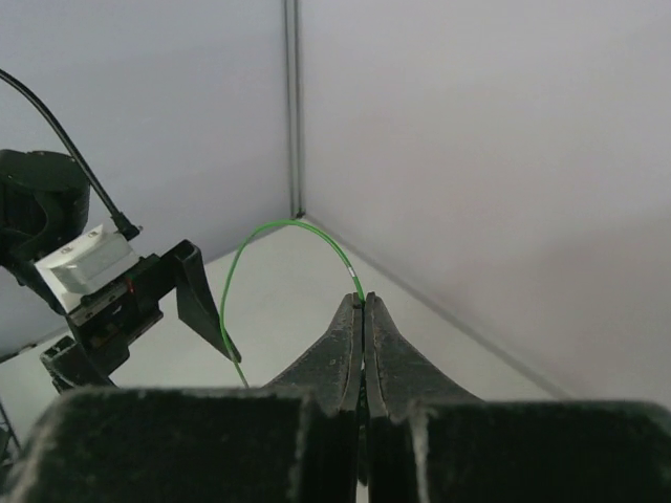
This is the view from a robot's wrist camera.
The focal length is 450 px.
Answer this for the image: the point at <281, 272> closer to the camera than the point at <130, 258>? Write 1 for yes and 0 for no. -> 0
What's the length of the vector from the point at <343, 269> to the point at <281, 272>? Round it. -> 5 inches
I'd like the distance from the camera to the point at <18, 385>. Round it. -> 31 inches
